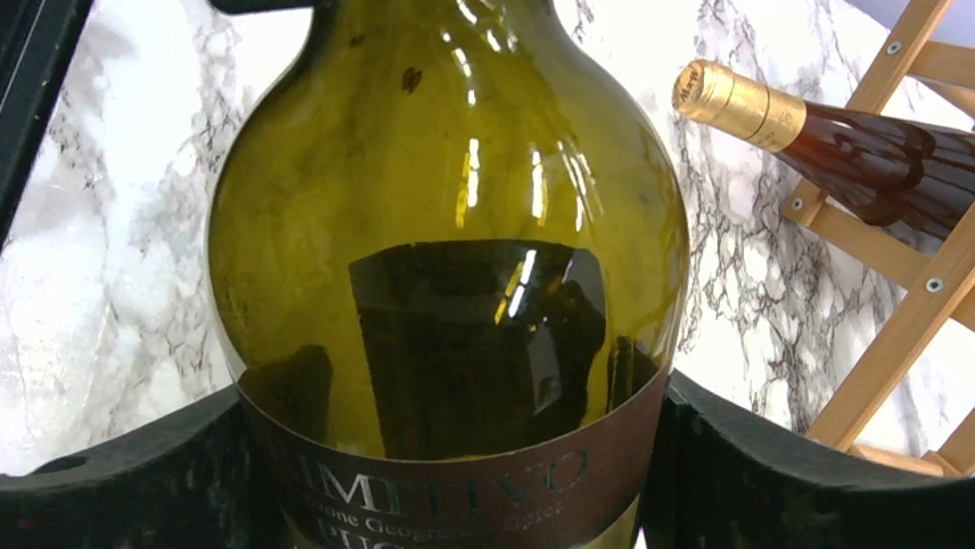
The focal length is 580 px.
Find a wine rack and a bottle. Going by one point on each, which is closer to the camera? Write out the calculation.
Wine rack: pixel (962, 72), depth ~ 30.9 cm
Bottle: pixel (446, 230), depth ~ 7.1 cm
Compare the depths: 7.1 < 30.9
Closer to the camera: bottle
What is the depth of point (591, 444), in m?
0.081
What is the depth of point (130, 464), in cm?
7.2
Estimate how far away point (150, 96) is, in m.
0.218
